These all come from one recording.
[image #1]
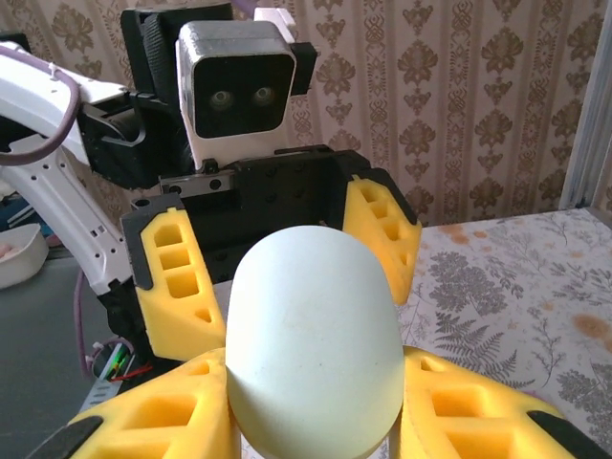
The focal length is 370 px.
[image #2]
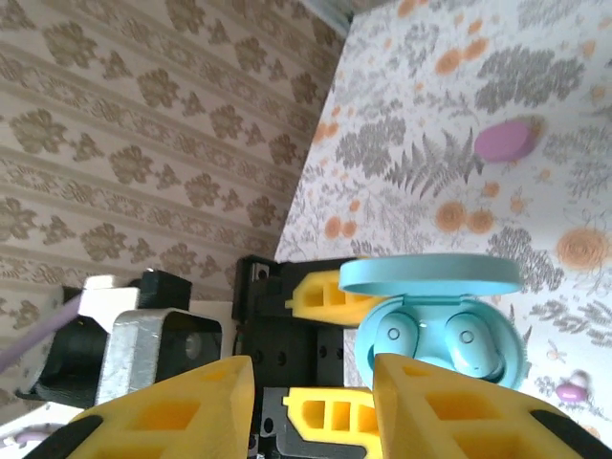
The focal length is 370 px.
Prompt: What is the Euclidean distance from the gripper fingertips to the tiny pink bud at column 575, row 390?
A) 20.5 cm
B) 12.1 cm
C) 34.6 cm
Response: C) 34.6 cm

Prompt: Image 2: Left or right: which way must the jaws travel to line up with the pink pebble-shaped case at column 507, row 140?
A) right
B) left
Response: A) right

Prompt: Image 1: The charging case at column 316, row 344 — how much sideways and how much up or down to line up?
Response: Right by 0.0 cm, then up by 1.6 cm.

